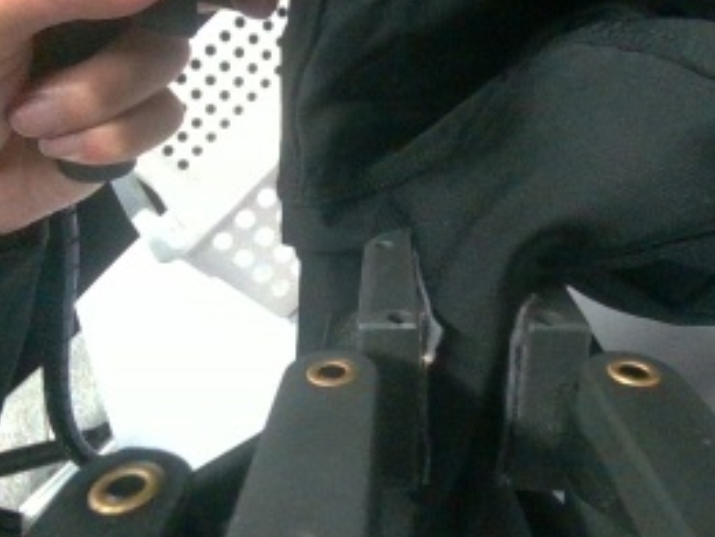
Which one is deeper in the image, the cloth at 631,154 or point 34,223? point 34,223
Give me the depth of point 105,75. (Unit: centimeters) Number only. 16.3
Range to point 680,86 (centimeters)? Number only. 8.2
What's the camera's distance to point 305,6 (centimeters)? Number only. 14.7
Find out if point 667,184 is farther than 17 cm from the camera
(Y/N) N
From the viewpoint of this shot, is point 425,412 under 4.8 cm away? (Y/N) N
